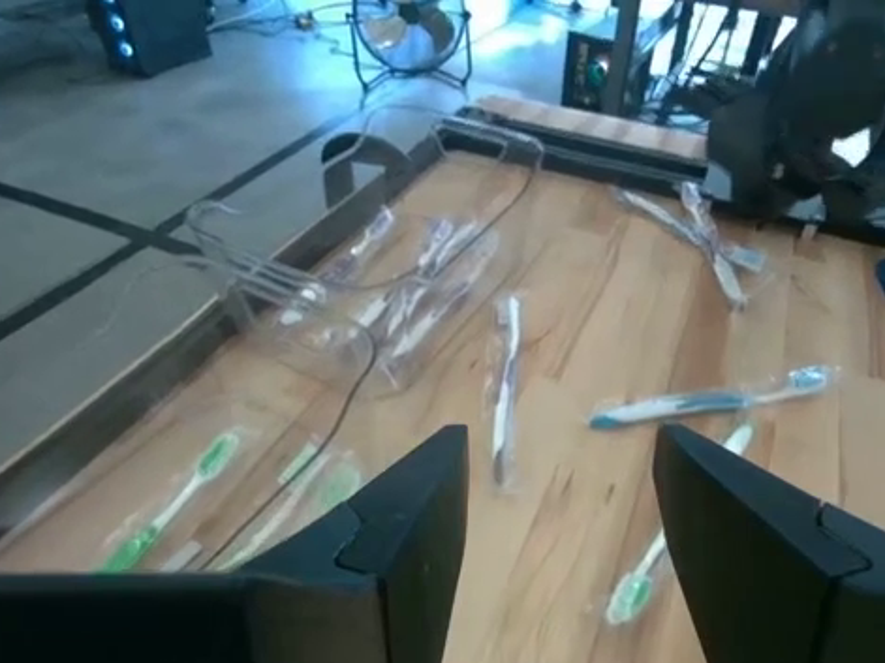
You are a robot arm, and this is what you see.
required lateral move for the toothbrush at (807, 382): Right.
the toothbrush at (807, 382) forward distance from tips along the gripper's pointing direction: 13.0 in.
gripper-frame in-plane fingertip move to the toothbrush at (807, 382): 8.3 in to the right, 5.2 in down.
